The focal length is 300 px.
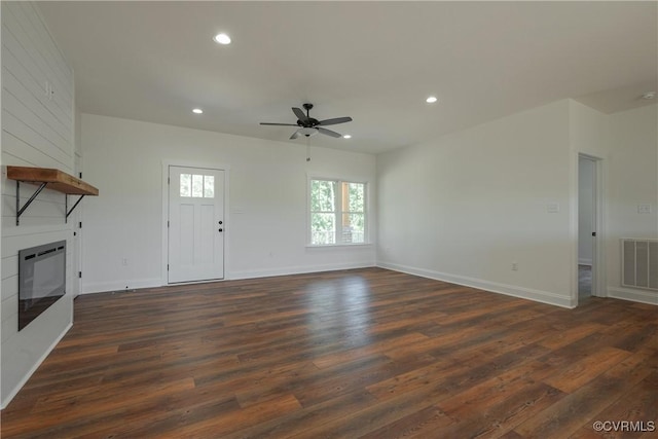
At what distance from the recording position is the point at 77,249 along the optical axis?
4422 millimetres

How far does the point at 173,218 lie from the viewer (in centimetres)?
514

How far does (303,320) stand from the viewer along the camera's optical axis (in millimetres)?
3348

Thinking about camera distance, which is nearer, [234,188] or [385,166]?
[234,188]

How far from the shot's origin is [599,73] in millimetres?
3225

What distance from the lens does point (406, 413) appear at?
5.73 ft

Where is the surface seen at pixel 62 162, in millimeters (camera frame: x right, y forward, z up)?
(-2542, 2852, 539)

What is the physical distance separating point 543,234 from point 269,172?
471cm

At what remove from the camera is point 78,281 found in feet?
14.5

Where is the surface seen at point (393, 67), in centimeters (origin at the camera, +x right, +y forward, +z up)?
(67, 312, 158)

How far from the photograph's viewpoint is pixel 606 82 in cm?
342

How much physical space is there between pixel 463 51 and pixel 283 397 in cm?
326

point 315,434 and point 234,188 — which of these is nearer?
point 315,434

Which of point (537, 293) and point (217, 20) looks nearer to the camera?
point (217, 20)

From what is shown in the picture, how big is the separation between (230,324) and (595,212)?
536 centimetres

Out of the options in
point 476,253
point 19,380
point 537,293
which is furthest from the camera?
point 476,253

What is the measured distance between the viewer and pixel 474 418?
1.70m

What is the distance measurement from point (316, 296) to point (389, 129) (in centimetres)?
309

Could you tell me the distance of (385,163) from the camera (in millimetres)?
6984

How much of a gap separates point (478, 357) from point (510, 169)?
322 centimetres

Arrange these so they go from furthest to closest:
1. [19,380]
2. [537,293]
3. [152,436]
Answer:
[537,293] → [19,380] → [152,436]

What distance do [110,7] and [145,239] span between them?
358cm

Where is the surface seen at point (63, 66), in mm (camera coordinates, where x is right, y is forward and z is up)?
(-2565, 2889, 1478)
